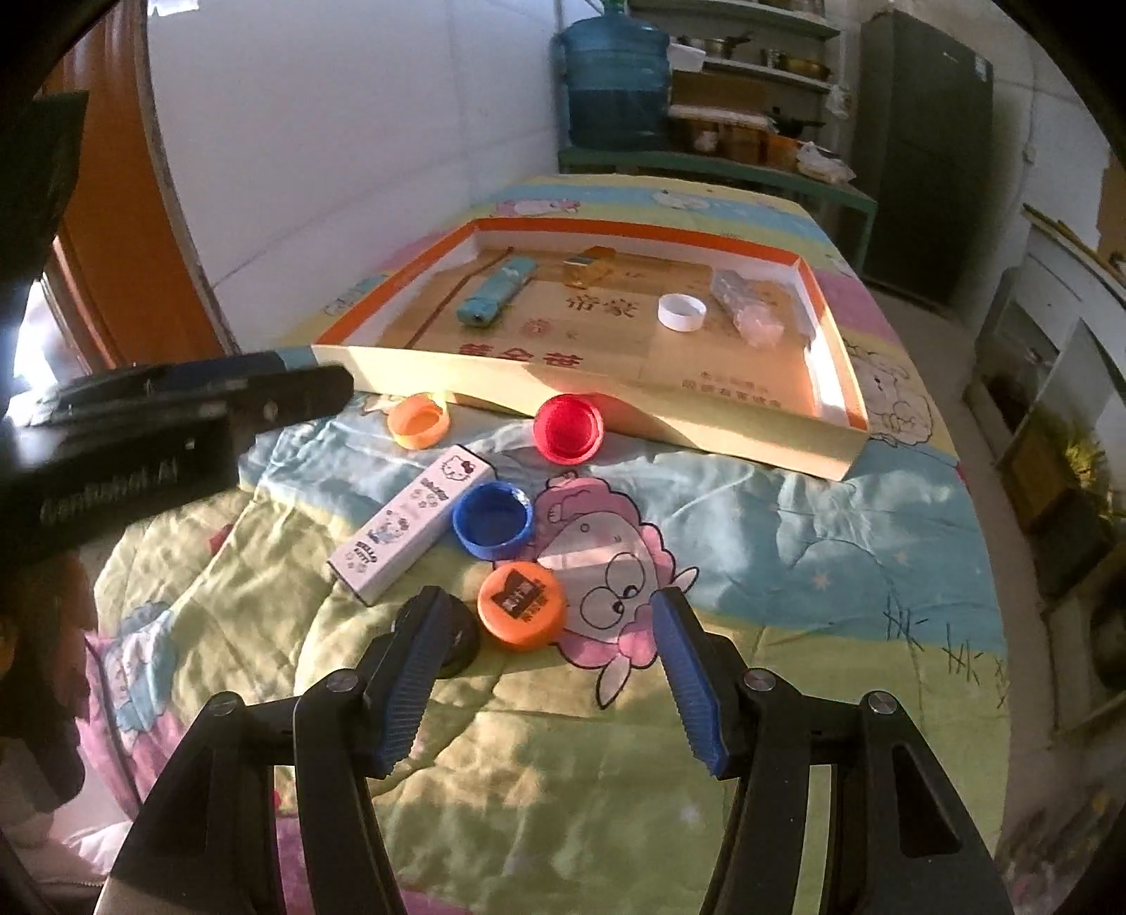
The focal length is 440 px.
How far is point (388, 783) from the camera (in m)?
0.110
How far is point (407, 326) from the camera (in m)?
0.276
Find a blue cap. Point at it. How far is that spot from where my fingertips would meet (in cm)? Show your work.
Where the fingertips would meet: at (559, 601), depth ~ 12.9 cm
Blue cap: at (494, 512), depth ~ 17.3 cm
Forward = object depth - fingertip depth = 17.3 - 12.9 = 4.4 cm
Right of the fingertips ~ -2.6 cm
Down from the fingertips ~ -2.4 cm
Straight-line distance = sqrt(forward**2 + right**2 + down**2) = sqrt(4.4**2 + (-2.6)**2 + (-2.4)**2) = 5.6 cm
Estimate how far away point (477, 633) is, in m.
0.141
